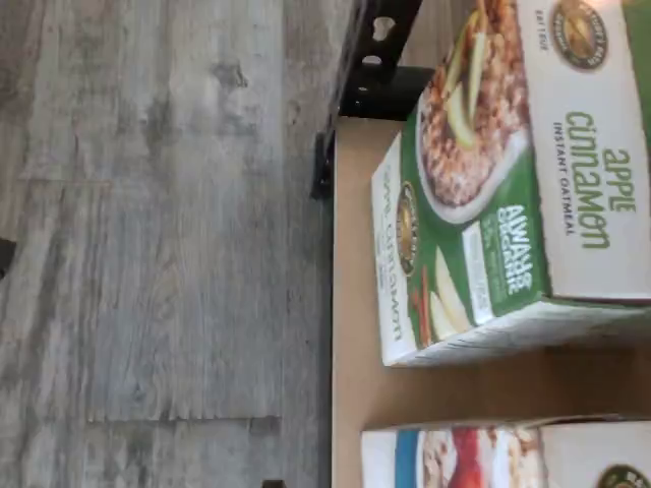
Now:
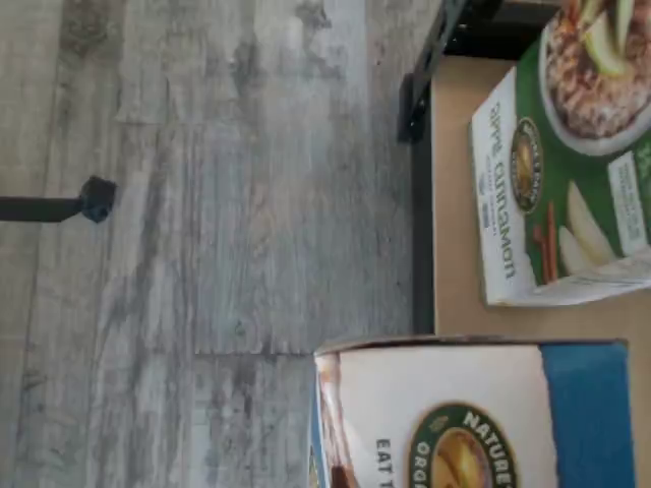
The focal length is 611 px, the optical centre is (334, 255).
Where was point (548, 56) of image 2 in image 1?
[422, 123]
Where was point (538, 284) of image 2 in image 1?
[418, 348]
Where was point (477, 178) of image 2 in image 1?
[375, 238]
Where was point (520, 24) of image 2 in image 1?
[413, 90]
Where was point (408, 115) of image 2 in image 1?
[318, 173]
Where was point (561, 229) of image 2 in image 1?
[432, 294]
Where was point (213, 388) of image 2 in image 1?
[105, 459]
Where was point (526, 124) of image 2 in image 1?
[407, 188]
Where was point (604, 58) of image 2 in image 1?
[459, 128]
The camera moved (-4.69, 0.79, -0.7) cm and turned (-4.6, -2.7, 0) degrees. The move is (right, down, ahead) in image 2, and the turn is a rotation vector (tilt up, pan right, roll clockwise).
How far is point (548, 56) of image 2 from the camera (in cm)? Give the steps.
Match in image 1: (422, 123)
Lens distortion: small
Corrected for the turn = (422, 123) rotated by (4.6, 2.7, 0) degrees = (454, 69)
Shift in x = 454 − 548 = -94 px
Pixels from centre = 454 − 334 = 120 px
Depth = (focal length × move right − pixels from centre × move ahead) / shift = (611 × (-4.69) − 120 × (-0.7)) / (-94) = (-2865.59 − (-84)) / (-94) = -2781.59 / (-94) = 29.6 cm
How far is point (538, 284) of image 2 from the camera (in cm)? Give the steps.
Match in image 1: (418, 348)
Lens distortion: small
Corrected for the turn = (418, 348) rotated by (4.6, 2.7, 0) degrees = (447, 299)
Shift in x = 447 − 538 = -91 px
Pixels from centre = 447 − 334 = 113 px
Depth = (focal length × move right − pixels from centre × move ahead) / shift = (611 × (-4.69) − 113 × (-0.7)) / (-91) = (-2865.59 − (-79.1)) / (-91) = -2786.49 / (-91) = 30.6 cm
